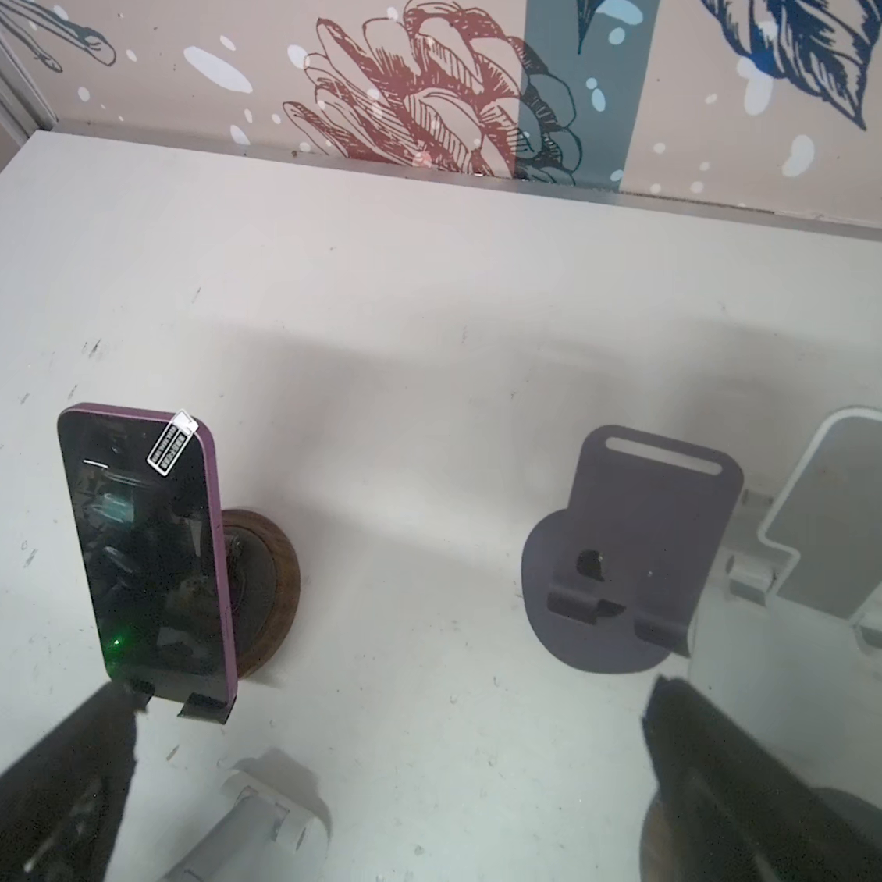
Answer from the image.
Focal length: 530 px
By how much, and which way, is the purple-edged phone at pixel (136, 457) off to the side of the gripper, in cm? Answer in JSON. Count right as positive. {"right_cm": -11.0}
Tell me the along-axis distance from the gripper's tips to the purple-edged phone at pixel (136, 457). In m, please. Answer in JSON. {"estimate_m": 0.126}
